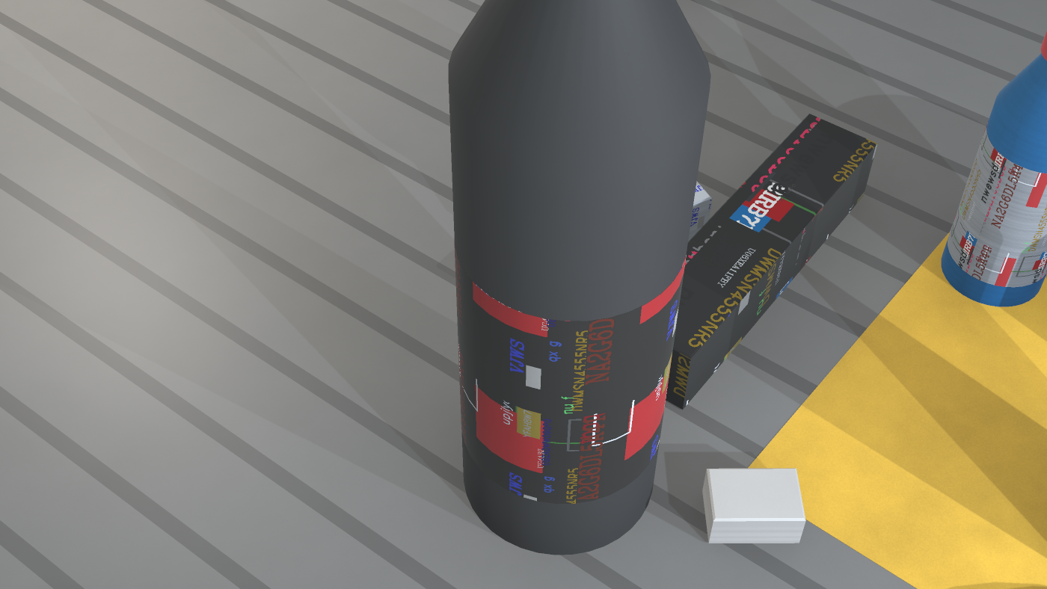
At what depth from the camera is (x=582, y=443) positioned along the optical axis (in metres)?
0.53

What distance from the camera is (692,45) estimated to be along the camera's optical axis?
0.43 meters

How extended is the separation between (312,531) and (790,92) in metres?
0.41

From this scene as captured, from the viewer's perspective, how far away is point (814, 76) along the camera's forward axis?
2.696ft

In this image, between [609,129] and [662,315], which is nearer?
[609,129]

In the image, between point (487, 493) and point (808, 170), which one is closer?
point (487, 493)

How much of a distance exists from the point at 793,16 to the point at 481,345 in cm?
45.0

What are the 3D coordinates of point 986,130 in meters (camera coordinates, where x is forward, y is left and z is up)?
(0.646, -0.224, 0.079)

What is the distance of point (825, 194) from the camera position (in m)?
0.69

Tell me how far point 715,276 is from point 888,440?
0.371ft

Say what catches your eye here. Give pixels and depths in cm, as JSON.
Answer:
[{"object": "block", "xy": [753, 506], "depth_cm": 58.4}]

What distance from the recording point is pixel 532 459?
540 millimetres

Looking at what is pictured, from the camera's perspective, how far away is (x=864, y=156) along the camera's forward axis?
0.71m

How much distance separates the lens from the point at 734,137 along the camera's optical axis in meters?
0.78

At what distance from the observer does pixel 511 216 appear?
44.6cm

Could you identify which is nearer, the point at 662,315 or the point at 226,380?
the point at 662,315

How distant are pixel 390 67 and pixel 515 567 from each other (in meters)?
0.36

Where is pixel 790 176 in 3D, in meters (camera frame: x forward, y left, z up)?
(0.700, -0.140, 0.062)
